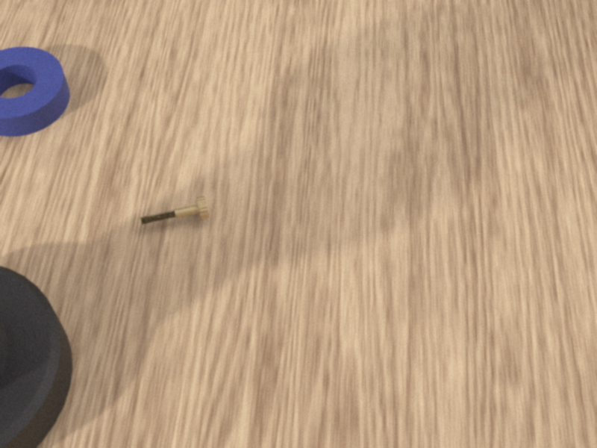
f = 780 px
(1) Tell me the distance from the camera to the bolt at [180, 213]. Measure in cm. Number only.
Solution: 49.0
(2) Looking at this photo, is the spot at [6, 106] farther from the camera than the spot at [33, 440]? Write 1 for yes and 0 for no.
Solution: 1
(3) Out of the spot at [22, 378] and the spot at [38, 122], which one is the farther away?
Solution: spot at [38, 122]
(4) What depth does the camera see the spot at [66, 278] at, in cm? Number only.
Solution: 47.4
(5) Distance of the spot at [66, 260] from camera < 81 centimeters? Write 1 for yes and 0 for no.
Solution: 1
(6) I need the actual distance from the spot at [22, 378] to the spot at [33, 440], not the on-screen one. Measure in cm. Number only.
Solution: 3.4
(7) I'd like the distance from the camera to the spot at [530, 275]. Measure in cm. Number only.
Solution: 47.6
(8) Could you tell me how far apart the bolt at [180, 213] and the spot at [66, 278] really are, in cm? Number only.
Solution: 8.0
